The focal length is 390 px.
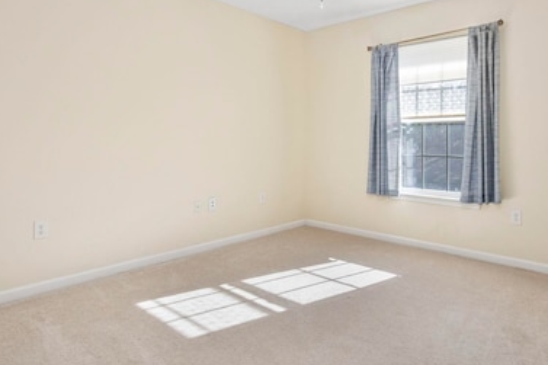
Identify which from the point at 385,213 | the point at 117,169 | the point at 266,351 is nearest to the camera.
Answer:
the point at 266,351

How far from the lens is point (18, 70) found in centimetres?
288

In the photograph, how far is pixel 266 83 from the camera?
4563 millimetres

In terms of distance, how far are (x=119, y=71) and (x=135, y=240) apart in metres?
1.48

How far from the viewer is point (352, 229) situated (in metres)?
4.64

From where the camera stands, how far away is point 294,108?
4914 mm

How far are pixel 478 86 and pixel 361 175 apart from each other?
5.47 ft

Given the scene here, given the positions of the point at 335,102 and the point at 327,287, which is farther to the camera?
the point at 335,102

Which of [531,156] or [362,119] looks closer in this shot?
[531,156]

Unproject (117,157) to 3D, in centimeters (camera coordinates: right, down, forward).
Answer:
(-131, -23, 345)

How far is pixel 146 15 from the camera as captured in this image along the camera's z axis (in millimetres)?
3479

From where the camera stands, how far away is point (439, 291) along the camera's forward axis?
2906mm

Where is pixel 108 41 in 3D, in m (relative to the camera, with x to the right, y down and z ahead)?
(-1.37, -1.19, 3.29)

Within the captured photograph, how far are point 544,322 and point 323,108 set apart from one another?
10.8ft

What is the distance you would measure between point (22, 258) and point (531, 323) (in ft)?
11.4

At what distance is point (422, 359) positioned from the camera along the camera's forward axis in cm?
207

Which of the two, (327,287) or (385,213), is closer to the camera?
(327,287)

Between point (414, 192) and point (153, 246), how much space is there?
8.83 ft

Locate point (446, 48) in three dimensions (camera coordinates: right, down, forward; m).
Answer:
(1.76, -1.36, 3.63)

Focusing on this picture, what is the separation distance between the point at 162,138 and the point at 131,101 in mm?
435

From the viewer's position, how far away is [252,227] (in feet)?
15.1

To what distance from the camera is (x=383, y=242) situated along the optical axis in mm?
4286

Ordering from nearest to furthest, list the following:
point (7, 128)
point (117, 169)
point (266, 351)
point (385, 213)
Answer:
point (266, 351) < point (7, 128) < point (117, 169) < point (385, 213)
